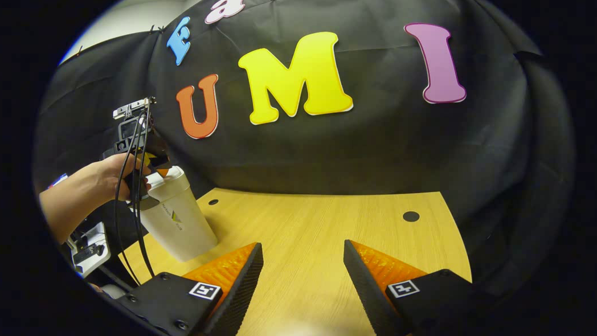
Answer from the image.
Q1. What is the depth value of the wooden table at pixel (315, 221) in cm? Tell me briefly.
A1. The camera is separated from the wooden table at pixel (315, 221) by 55.7 centimetres.

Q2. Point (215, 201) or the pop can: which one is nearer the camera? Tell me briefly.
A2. I can't find the pop can in this picture.

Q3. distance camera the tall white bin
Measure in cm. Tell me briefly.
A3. Measured from the camera, the tall white bin is 39.1 centimetres away.

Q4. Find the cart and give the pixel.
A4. I can't spot any cart.

